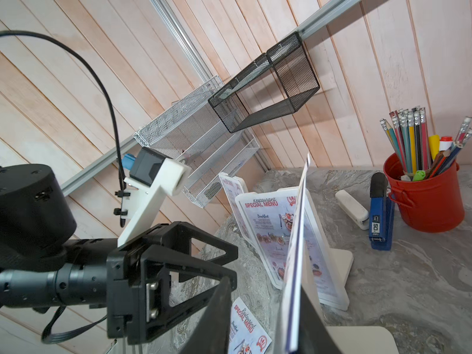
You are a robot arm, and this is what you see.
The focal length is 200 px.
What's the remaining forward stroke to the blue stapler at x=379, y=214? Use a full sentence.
Counting only the direction the gripper points, the blue stapler at x=379, y=214 is ahead of the jaw tips by 25.5 centimetres.
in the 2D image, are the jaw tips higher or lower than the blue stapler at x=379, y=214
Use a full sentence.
In the 2D image, the jaw tips appear lower than the blue stapler at x=379, y=214.
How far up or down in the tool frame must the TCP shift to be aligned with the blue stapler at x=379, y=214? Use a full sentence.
The up/down move of the end effector in its own frame that lines it up with the blue stapler at x=379, y=214 is 15.1 centimetres down.
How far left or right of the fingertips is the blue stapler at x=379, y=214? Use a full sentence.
The arm's lateral step to align the jaws with the blue stapler at x=379, y=214 is 23.2 centimetres to the right.
